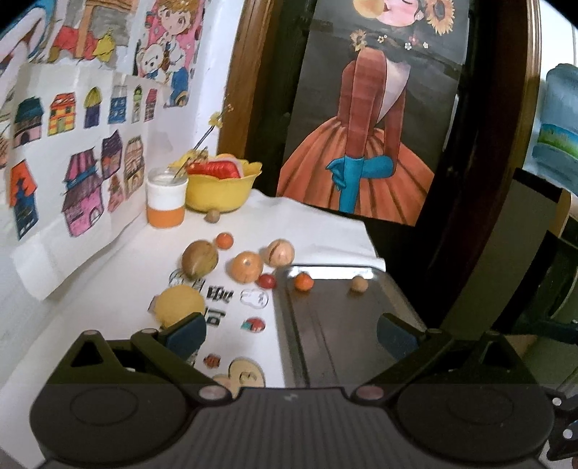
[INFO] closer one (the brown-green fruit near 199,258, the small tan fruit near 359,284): brown-green fruit
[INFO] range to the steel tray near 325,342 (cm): 32.5
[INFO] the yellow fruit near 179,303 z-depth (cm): 27.1
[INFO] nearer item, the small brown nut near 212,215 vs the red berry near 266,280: red berry
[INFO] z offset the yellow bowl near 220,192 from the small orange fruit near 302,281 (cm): 12.9
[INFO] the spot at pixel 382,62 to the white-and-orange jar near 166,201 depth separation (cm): 26.7
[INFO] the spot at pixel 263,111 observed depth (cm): 81.8
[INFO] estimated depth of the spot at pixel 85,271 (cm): 30.3
